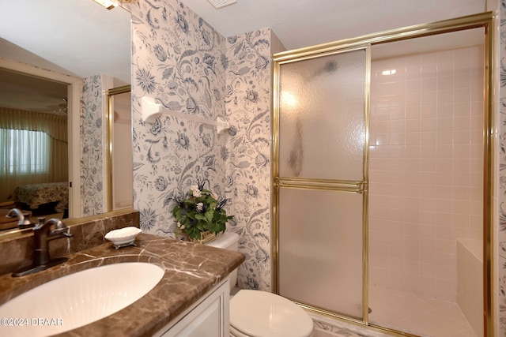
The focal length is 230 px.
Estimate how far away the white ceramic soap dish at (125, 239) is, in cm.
95.8
